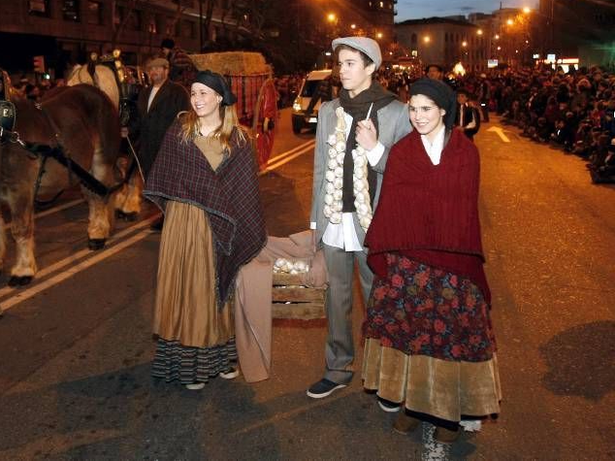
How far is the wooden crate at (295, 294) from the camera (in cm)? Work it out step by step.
Edges: (272, 296), (325, 296)
True size ~ 32.5 cm
Apparent size = 325 - 272 = 53 px
Focal length ~ 740 px
Depth = focal length * true size / apparent size = 740 * 32.5 / 53 = 453.8 cm
